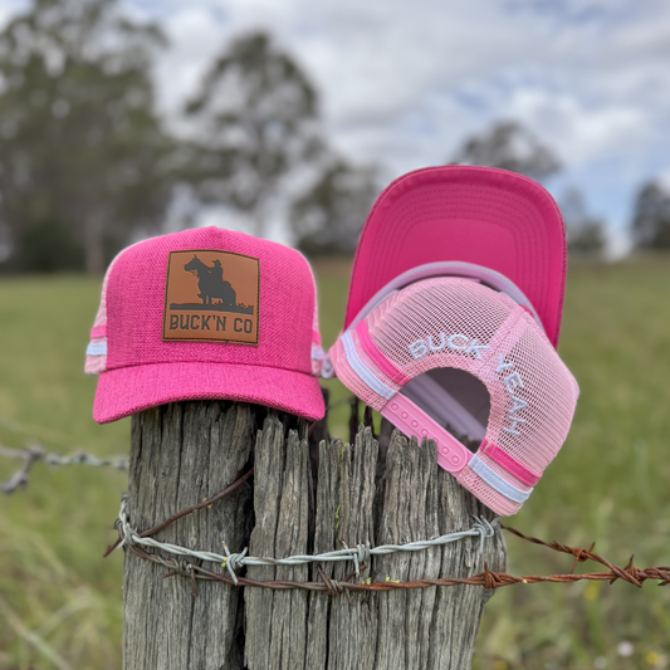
1. Which one is farther, camera-wise: pixel <451, 414> or the weathered wood post located at <289, 529>?
A. the weathered wood post located at <289, 529>
B. pixel <451, 414>
B. pixel <451, 414>
2. Let me know the depth of the cap brim located at <204, 387>.
A. 1043 mm
B. 708 mm
B. 708 mm
3. Work out whether pixel <179, 421> or pixel <365, 303> is the more distant one.
A. pixel <179, 421>
B. pixel <365, 303>
B. pixel <365, 303>
4. How far is pixel <197, 477> from me, looking through this camera?
A. 1082 mm
B. 715 mm
B. 715 mm
5. From the cap brim located at <204, 387>, how far is the weathered wood post located at <289, 529>?
A. 452 mm
B. 852 mm
C. 239 mm
D. 127 mm
D. 127 mm
6. I'm wondering how far pixel <179, 421> is from pixel <451, 414>.
A. 424 mm
B. 251 mm
C. 149 mm
B. 251 mm
